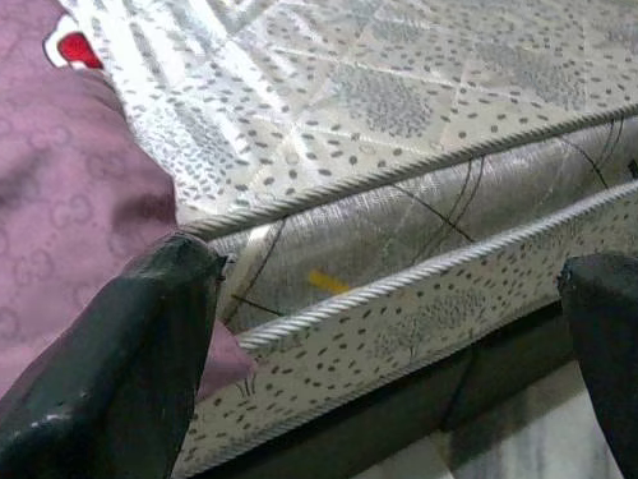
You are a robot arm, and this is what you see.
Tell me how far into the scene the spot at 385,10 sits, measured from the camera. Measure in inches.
approx. 21.0 in

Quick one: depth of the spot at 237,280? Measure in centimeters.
approx. 30.4 cm

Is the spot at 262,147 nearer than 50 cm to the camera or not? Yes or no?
yes

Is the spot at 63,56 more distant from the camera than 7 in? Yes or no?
yes

